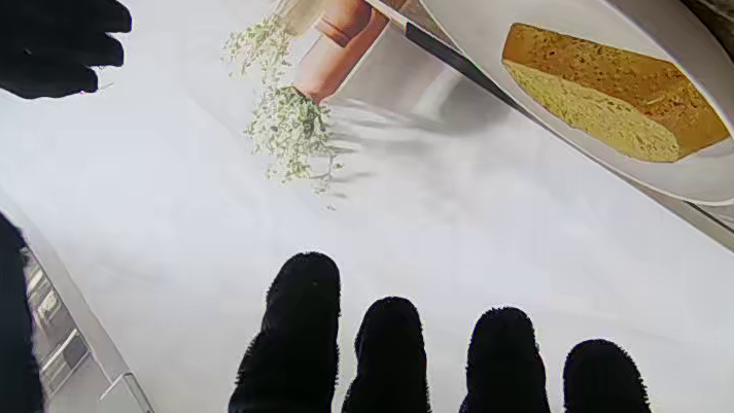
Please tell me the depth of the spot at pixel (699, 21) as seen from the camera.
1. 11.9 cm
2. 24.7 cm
2

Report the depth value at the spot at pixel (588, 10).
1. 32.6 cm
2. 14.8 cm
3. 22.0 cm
1

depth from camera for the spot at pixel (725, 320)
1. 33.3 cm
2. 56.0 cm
2

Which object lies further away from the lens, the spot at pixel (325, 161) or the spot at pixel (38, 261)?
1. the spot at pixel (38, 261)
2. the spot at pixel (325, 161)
1

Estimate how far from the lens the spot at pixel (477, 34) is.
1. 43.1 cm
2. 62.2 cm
1

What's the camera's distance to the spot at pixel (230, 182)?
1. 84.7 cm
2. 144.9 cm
1

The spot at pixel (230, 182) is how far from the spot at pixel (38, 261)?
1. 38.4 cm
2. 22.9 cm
1

